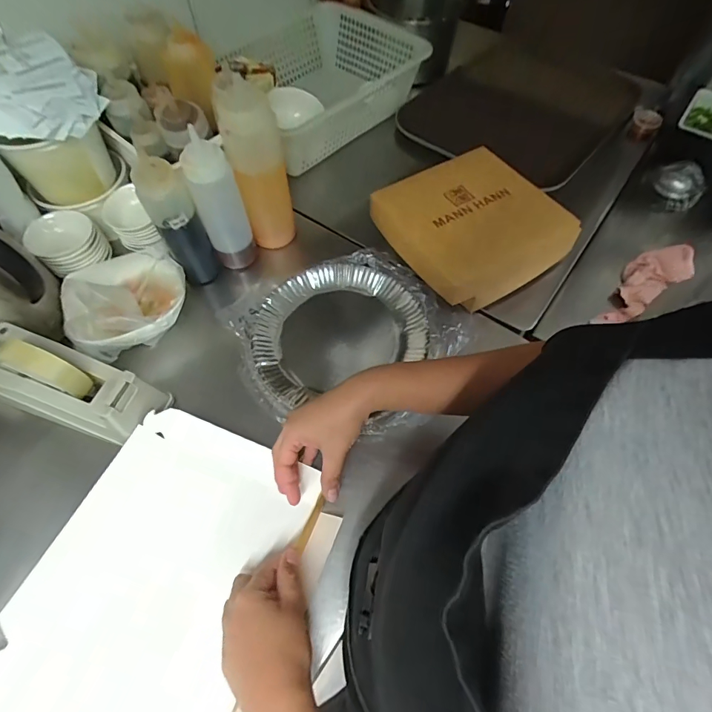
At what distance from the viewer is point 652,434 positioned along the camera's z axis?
16.1 cm

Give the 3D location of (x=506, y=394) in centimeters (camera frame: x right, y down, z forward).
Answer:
(8.3, 2.1, 23.0)

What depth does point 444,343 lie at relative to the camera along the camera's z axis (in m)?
0.55

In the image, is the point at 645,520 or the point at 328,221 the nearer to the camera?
the point at 645,520

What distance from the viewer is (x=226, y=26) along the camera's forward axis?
3.583ft

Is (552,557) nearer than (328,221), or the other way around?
(552,557)

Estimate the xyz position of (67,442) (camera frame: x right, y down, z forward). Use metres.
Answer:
(-0.424, 0.127, 0.618)

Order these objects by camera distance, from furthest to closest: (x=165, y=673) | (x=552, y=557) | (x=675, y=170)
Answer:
(x=675, y=170)
(x=165, y=673)
(x=552, y=557)

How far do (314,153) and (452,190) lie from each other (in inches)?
11.56

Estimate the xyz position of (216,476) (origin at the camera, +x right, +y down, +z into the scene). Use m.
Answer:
(-0.162, 0.141, 0.491)

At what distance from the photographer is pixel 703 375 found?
163mm

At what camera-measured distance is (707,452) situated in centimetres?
14.8

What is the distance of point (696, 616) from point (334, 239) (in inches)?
25.81

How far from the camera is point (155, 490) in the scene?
0.49 meters

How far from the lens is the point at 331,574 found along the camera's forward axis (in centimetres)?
44.5

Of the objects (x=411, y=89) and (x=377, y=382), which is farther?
(x=411, y=89)

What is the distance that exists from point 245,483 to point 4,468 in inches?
13.31

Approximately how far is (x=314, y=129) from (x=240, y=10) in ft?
1.92

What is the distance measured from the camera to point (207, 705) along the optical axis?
0.45 metres

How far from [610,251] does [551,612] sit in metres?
0.89

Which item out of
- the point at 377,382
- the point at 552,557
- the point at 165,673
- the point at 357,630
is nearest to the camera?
the point at 552,557

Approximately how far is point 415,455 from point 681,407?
47.6cm

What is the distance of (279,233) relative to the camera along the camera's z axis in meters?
0.65
